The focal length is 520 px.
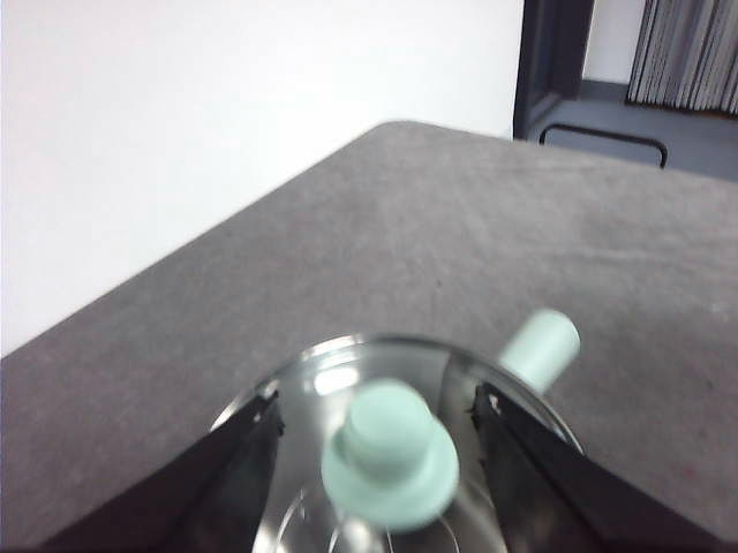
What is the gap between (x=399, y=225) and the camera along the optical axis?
624mm

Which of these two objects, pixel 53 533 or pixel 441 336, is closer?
pixel 53 533

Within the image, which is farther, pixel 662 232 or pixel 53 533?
pixel 662 232

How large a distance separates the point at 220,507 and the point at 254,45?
2.028 ft

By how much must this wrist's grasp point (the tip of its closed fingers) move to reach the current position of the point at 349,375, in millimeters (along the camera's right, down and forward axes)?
(-15, 20, 141)

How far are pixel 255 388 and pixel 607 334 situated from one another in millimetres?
338

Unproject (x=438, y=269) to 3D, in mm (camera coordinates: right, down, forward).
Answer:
(64, -8, 553)

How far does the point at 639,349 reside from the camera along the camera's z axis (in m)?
0.45

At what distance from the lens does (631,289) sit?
51.5 centimetres

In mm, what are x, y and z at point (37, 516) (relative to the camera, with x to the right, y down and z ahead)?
(-228, 161, 350)

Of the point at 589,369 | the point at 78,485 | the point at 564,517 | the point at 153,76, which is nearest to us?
the point at 564,517

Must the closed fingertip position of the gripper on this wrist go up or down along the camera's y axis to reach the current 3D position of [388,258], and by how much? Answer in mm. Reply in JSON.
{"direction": "up", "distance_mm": 50}

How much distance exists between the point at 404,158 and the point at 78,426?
21.03 inches

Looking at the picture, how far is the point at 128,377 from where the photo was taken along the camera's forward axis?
1.467 feet

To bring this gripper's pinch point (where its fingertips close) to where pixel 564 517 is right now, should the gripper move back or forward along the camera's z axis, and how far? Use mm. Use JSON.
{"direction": "back", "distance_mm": 48}

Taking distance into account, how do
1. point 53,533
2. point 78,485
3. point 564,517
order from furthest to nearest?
point 78,485 > point 53,533 > point 564,517

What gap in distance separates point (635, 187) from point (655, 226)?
0.305 ft

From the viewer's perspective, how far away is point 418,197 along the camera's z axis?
0.68 meters

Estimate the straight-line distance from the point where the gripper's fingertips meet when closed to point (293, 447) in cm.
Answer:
13.4

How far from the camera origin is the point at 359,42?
0.77 m

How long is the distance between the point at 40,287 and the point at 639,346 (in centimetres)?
54.2

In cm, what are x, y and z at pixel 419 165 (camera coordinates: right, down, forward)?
(5.9, -16.0, 74.7)

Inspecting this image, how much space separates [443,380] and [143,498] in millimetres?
197

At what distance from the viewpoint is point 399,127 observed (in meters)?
0.86

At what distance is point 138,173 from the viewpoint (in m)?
0.54

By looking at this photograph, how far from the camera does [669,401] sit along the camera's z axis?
1.340 feet
